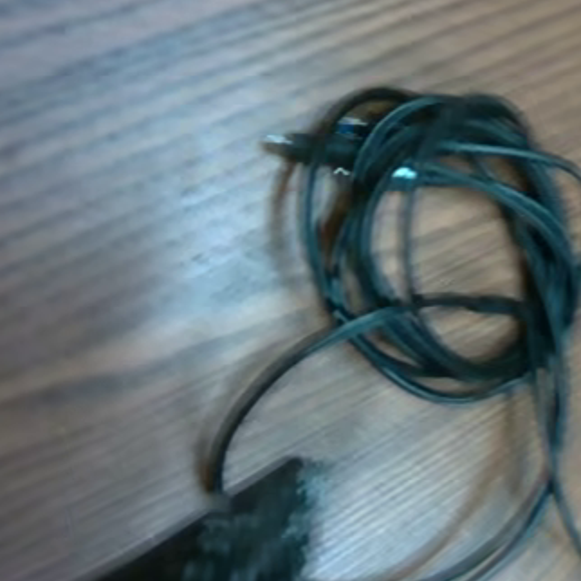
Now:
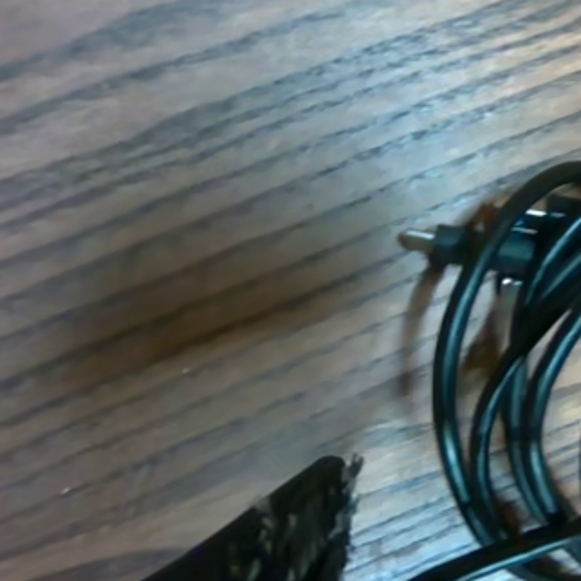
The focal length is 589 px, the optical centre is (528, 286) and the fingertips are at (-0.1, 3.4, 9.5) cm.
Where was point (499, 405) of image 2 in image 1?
[341, 245]
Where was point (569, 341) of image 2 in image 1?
[382, 200]
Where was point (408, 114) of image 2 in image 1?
[257, 59]
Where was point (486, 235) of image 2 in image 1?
[320, 139]
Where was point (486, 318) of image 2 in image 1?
[329, 199]
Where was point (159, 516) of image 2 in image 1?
[102, 350]
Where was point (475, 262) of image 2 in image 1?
[315, 158]
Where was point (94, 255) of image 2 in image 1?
[30, 159]
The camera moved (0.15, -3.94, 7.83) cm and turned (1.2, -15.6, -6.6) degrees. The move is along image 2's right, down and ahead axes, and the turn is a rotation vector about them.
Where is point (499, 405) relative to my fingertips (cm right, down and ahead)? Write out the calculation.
In image 1: (341, 245)
Lens distortion: small
Corrected for the turn = (341, 245) rotated by (-1.2, 15.6, 6.6) degrees = (512, 248)
Shift in y = 248 - 405 = -157 px
Pixels from centre = 248 - 286 = -38 px
Depth = (focal length * move down - pixels from centre * move ahead) / shift = (589 * (-3.94) - (-38) * 7.83) / (-157) = (-2320.66 - (-297.54)) / (-157) = -2023.12 / (-157) = 12.9 cm
Right of the camera = (x - centre x) * depth / focal length = (499 - 528) * 12.9 / 589 = -0.6 cm
Down from the camera = (y - centre y) * depth / focal length = (405 - 286) * 12.9 / 589 = 2.6 cm
Offset = (right, down, depth) - fingertips = (-0.6, 2.6, 12.9) - (-0.1, 3.4, 9.5) = (-0.5, -0.8, 3.4) cm
Between the fingers? no
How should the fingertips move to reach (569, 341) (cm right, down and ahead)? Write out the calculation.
In image 1: (382, 200)
Lens distortion: small
Corrected for the turn = (382, 200) rotated by (-1.2, 15.6, 6.6) degrees = (555, 208)
Shift in y = 208 - 341 = -133 px
Pixels from centre = 208 - 286 = -78 px
Depth = (focal length * move down - pixels from centre * move ahead) / shift = (589 * (-3.94) - (-78) * 7.83) / (-133) = (-2320.66 - (-610.74)) / (-133) = -1709.92 / (-133) = 12.9 cm
Right of the camera = (x - centre x) * depth / focal length = (569 - 528) * 12.9 / 589 = 0.9 cm
Down from the camera = (y - centre y) * depth / focal length = (341 - 286) * 12.9 / 589 = 1.2 cm
Offset = (right, down, depth) - fingertips = (0.9, 1.2, 12.9) - (-0.1, 3.4, 9.5) = (1.0, -2.2, 3.4) cm
Between the fingers? no
